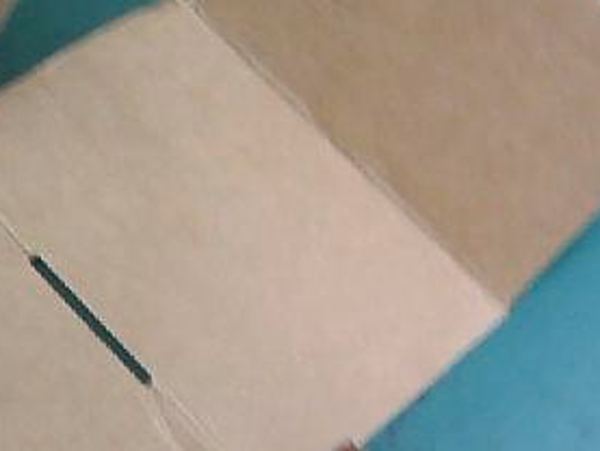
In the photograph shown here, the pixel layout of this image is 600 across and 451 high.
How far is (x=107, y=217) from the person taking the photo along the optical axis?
377mm

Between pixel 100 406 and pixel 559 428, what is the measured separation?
14.9cm

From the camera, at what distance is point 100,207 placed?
37.9 cm

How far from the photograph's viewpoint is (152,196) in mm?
382

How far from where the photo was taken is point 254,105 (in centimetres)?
40.1

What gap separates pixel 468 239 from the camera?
38.4 cm

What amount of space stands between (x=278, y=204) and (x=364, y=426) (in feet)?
0.28

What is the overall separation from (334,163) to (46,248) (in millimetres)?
103

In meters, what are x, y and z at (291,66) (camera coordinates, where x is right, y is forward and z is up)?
(-0.003, 0.404, 0.059)

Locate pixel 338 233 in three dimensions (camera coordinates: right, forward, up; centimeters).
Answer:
(1.4, 37.8, -0.3)

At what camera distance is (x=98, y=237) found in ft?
1.23

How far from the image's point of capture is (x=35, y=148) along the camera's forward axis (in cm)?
38.8

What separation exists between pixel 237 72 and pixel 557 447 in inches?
7.09

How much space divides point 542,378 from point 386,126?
0.353 ft

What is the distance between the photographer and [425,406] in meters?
0.35

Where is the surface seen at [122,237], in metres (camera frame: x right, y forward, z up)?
(-0.060, 0.374, -0.004)

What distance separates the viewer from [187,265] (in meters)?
0.37
